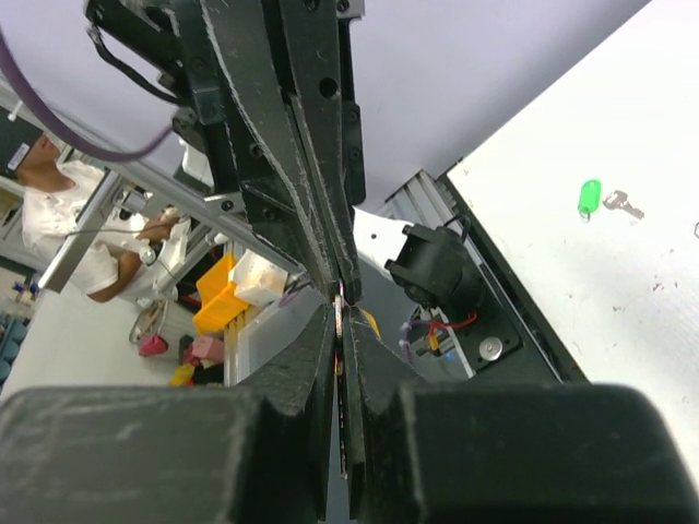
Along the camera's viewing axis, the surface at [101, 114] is 23.9 inches out.
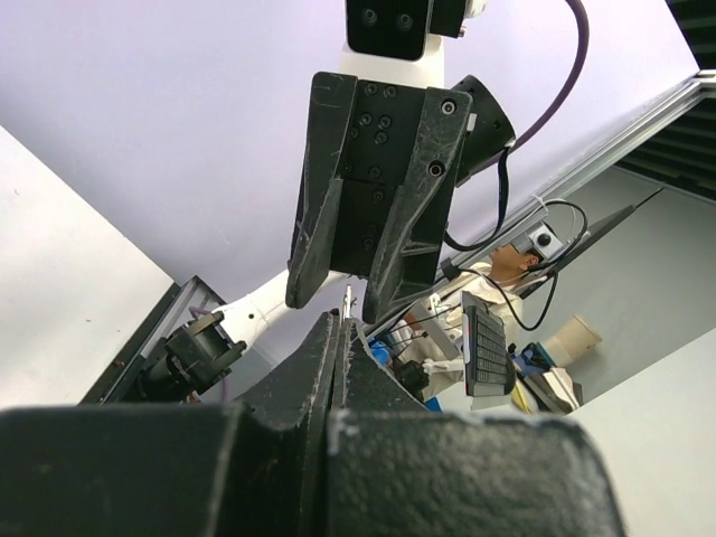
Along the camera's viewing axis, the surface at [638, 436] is 83.3 inches out.
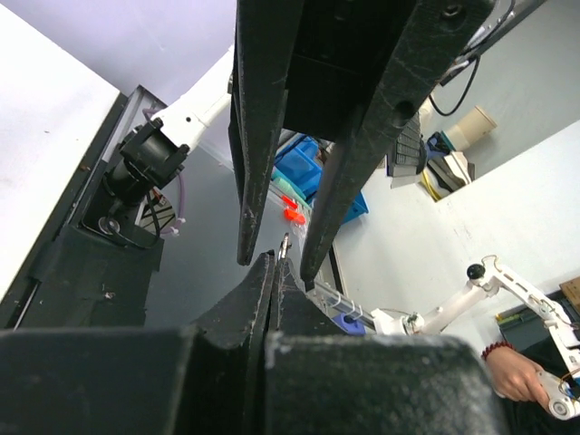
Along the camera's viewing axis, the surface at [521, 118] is 102.9 inches out.
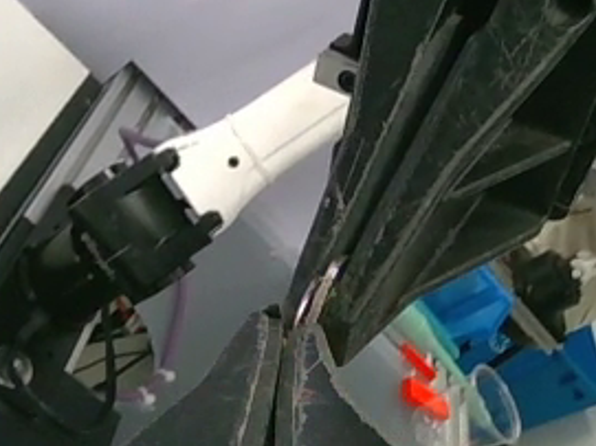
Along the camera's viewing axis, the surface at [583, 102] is 7.5 inches out.
